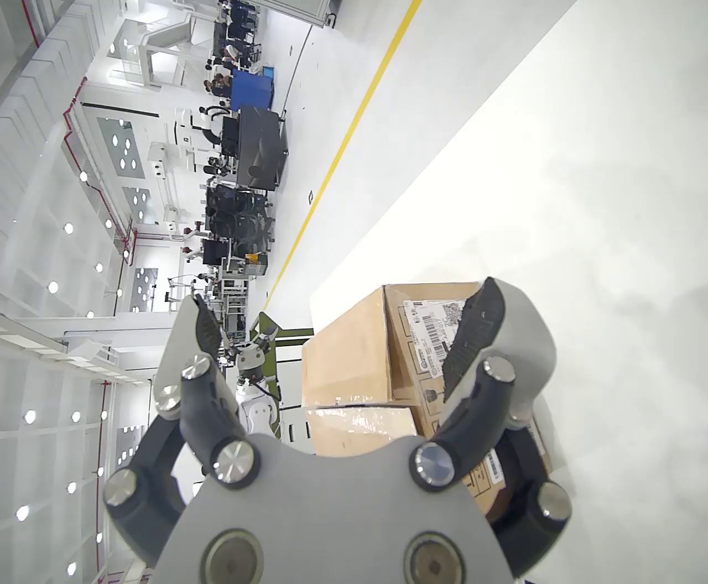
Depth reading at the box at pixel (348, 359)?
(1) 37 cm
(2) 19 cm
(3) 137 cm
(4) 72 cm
1

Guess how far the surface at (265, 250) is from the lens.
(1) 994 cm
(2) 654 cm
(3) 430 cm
3

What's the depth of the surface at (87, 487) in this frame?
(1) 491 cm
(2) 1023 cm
1

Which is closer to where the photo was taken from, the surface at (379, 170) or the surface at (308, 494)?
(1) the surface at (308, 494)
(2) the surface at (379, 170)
1

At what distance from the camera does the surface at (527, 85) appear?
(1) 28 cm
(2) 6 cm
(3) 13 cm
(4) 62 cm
1

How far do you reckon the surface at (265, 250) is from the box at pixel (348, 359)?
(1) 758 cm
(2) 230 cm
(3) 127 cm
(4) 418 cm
4

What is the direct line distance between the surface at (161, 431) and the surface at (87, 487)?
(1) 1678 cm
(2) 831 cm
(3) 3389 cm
2

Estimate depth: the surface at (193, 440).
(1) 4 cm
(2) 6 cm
2

